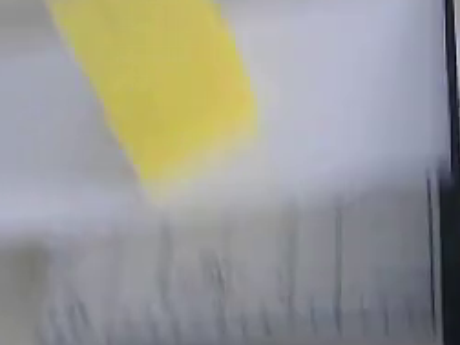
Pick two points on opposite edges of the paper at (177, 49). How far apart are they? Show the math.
Actual size ≈ 6.1 cm
Endpoints: (98, 92), (225, 24)
Apparent size = √((225 − 98)² + (92 − 24)²) = 144 px
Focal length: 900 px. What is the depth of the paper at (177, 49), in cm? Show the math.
Distance from the camera = focal length × actual size / apparent size = 900 × 6.1 / 144 = 38.1 cm
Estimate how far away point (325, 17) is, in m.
0.462
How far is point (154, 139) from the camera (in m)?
0.384
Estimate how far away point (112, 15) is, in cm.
39.9
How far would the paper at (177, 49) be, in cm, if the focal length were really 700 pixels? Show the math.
Distance from the camera = focal length × actual size / apparent size = 700 × 6.1 / 144 = 29.7 cm
